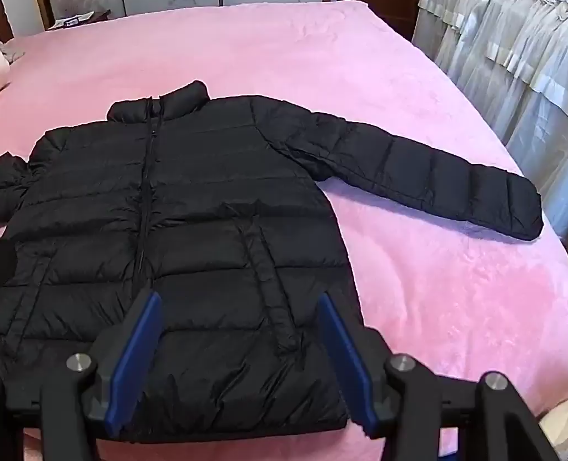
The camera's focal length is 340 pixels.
Prompt: How far into the scene is the spot at pixel (32, 64), counting from the camera? Use millimetres. Digits only.
Response: 1015

Prompt: How far into the scene is the spot at pixel (484, 359), counting from the camera? Use millimetres. Digits only.
Response: 337

Prompt: From the camera's point of view, which is nearer: the spot at pixel (258, 315) or the spot at pixel (476, 8)?
Response: spot at pixel (258, 315)

Prompt: Is the spot at pixel (162, 66) less than 2100 mm from the camera?
Response: yes

Prompt: how far away is the spot at pixel (30, 238) from the camera in this shot
Use millimetres. Digits only.
Response: 387

